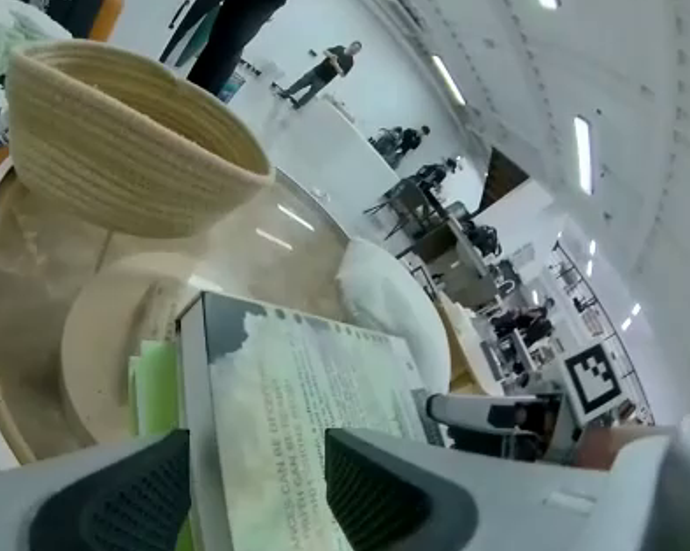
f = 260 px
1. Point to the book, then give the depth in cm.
<287, 441>, 10.3 cm
